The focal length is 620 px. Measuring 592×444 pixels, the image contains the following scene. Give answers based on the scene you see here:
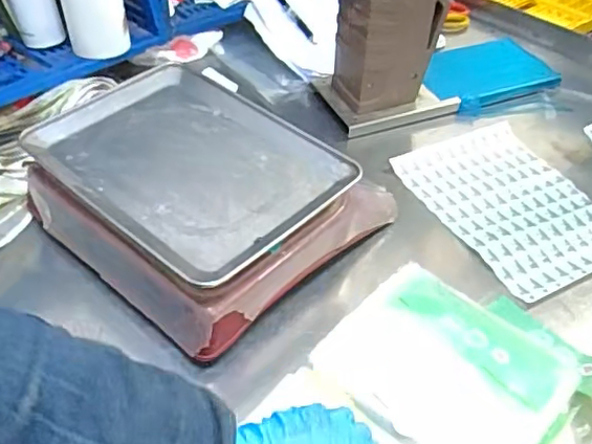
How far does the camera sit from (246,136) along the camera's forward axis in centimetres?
72.6

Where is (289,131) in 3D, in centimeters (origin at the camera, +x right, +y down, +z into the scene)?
(-0.7, -10.6, 72.2)

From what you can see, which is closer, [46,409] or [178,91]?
[46,409]

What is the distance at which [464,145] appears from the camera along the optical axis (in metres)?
0.88

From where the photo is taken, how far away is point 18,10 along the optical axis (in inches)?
35.70

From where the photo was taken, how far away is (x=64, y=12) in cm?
89.7

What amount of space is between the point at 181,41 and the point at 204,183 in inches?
16.88

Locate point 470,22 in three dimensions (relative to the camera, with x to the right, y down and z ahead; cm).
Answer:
(32.2, -36.8, 113.3)

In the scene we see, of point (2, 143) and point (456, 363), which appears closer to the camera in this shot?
point (456, 363)

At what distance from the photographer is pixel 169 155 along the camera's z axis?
2.289 feet

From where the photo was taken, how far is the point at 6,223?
2.402 ft

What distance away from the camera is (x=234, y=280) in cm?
58.3

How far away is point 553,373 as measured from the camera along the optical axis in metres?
0.62

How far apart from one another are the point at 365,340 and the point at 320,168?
191 millimetres

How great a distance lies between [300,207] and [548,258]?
0.32m

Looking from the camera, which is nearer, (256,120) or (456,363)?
(456,363)

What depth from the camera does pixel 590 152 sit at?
0.90 m

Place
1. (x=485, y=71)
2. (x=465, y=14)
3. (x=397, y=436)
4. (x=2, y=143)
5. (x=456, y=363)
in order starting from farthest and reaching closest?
(x=465, y=14) → (x=485, y=71) → (x=2, y=143) → (x=456, y=363) → (x=397, y=436)

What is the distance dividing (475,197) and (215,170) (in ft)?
1.14

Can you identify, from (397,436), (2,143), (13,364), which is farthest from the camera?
(2,143)

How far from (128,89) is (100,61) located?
178 mm

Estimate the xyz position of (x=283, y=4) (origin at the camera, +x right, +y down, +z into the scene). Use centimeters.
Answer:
(-2.1, -37.0, 104.7)

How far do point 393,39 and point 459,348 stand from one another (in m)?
0.44
